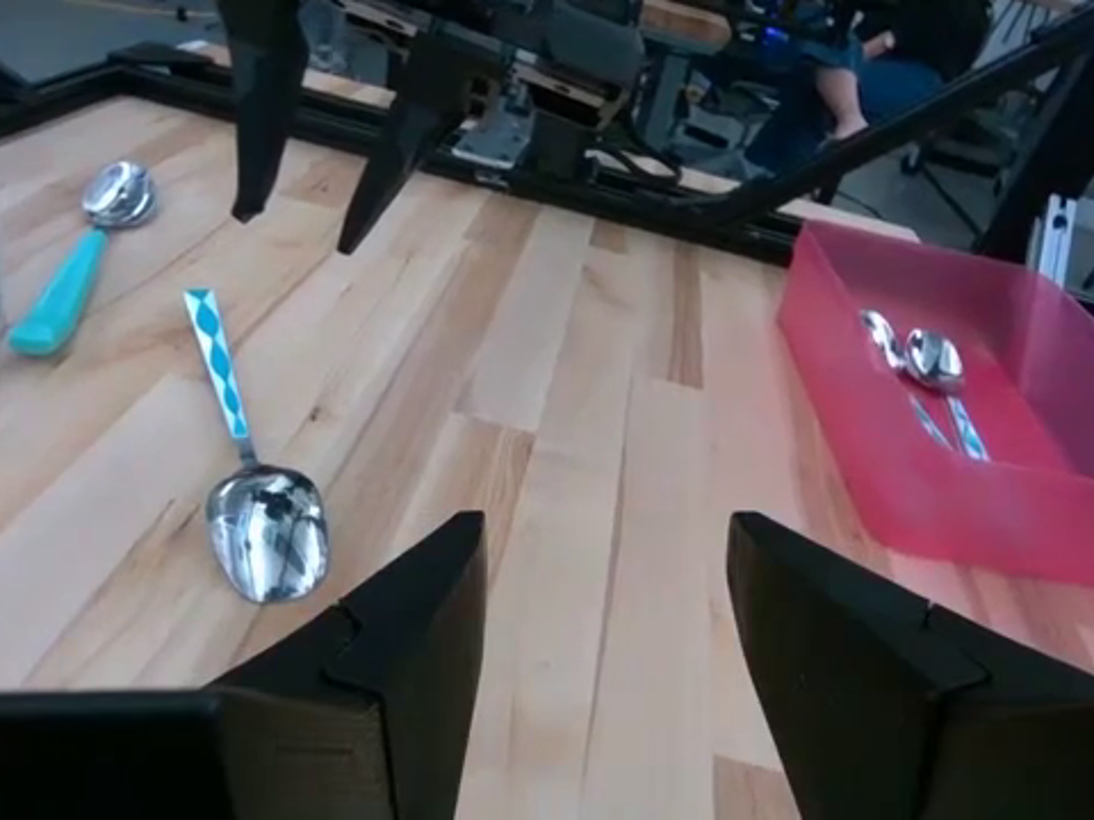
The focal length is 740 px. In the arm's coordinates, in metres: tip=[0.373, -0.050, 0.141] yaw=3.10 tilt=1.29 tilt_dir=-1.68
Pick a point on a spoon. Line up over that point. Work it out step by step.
Spoon: pixel (263, 513)
Spot straight below the gripper: below the picture
Offset right in the picture ≈ -0.087 m
Offset up in the picture ≈ 0.123 m
Picture right, in the arm's axes = (cos(yaw), sin(yaw)) = (cos(3.10), sin(3.10)) = (-0.999, 0.042)
Picture up, in the arm's axes = (-sin(yaw), cos(yaw)) = (-0.042, -0.999)
Move = offset right * picture right + offset up * picture up = -0.087 * (-0.999, 0.042) + 0.123 * (-0.042, -0.999) = (0.082, -0.127) m
Goal = tip + move = (0.373, -0.050) + (0.082, -0.127) = (0.455, -0.177) m
Distance to move = sqrt(0.082^2 + (-0.127)^2) = 0.151 m
Lined up to begin with (within 0.02 m)? 0.151 >= 0.02, so no
